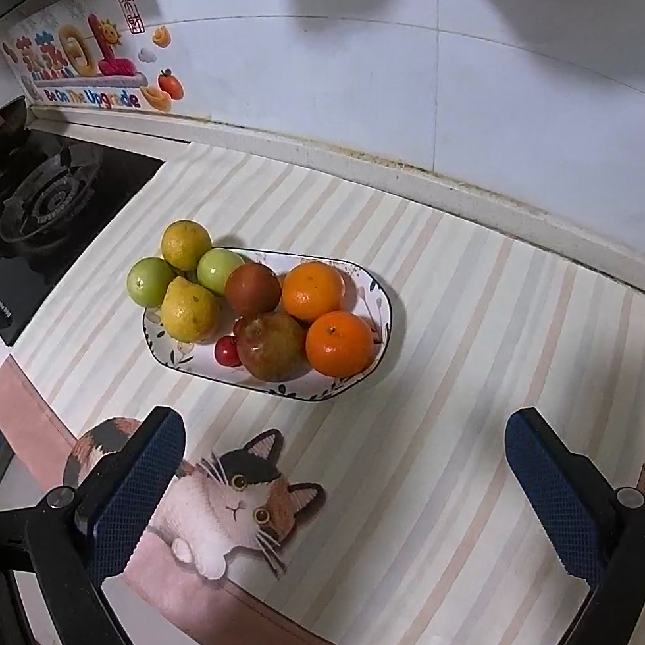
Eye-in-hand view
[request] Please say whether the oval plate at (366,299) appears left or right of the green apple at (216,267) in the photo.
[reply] Right
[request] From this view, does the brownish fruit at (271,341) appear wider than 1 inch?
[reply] Yes
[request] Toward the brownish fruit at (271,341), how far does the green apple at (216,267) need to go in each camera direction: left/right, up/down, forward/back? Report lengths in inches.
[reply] Right 2.7 inches, then down 2.7 inches, then back 2.4 inches
